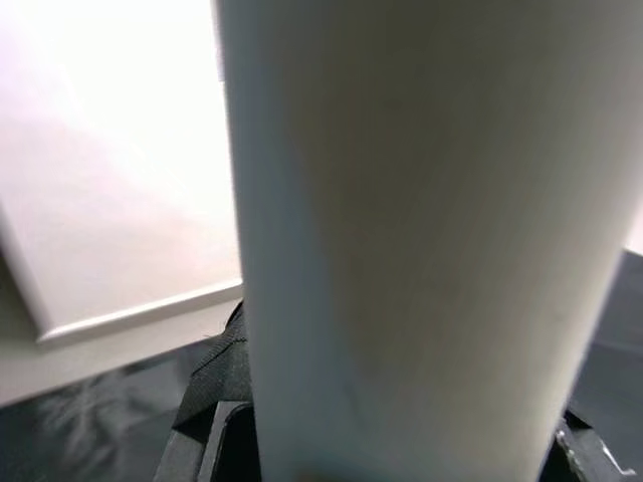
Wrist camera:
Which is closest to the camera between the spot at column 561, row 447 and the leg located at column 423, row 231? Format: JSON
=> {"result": "leg located at column 423, row 231"}
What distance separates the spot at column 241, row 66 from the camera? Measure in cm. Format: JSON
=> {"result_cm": 4.3}
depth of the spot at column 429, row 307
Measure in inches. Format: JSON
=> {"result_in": 1.9}
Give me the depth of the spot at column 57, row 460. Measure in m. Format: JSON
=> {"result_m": 0.299}
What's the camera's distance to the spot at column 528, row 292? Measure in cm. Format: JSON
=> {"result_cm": 4.8}
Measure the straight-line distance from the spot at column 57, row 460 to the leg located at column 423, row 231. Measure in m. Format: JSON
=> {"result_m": 0.368}
